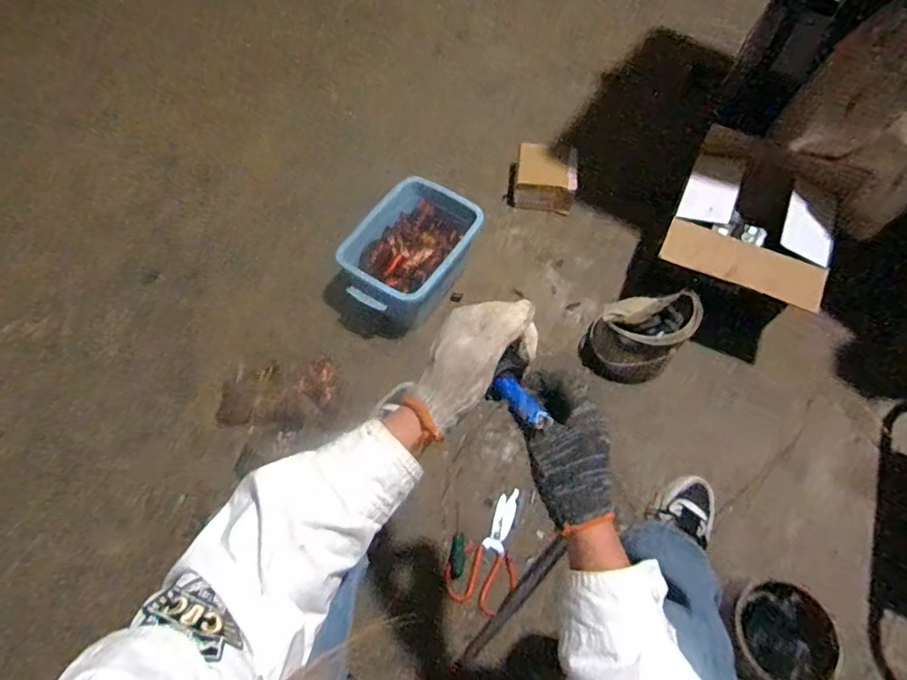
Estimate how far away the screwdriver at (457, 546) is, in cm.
89.6
